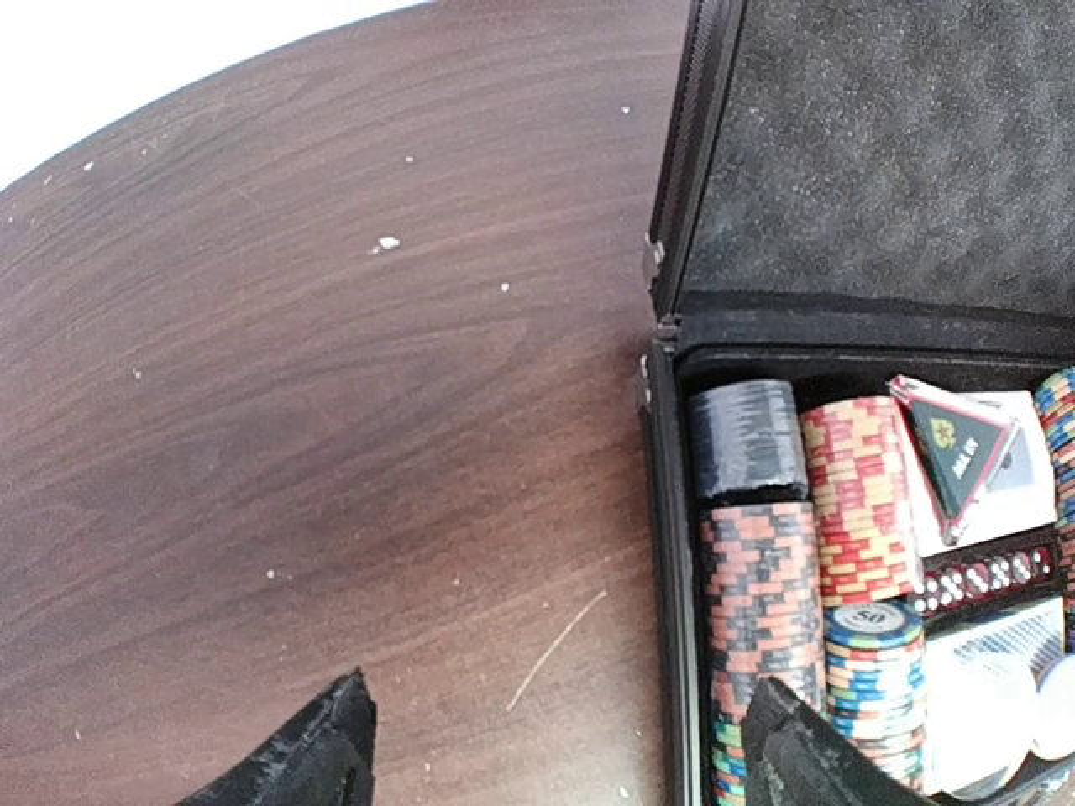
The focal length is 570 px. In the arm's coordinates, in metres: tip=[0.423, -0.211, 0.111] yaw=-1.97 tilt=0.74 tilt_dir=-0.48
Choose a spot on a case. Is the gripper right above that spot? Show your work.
Case: at (864, 222)
Spot straight below the gripper: (537, 656)
Offset right in the image ~ 0.105 m
Offset up in the image ~ 0.137 m
Image right, in the arm's axes = (cos(yaw), sin(yaw)) = (cos(-1.97), sin(-1.97)) = (-0.389, -0.921)
Image up, in the arm's axes = (-sin(yaw), cos(yaw)) = (0.921, -0.389)
Move = offset right * image right + offset up * image up = 0.105 * (-0.389, -0.921) + 0.137 * (0.921, -0.389) = (0.085, -0.150) m
Goal = tip + move = (0.423, -0.211) + (0.085, -0.150) = (0.508, -0.361) m
Distance to move = sqrt(0.085**2 + (-0.150)**2) = 0.172 m
Lined up (within 0.02 m)? 0.172 >= 0.02, so no
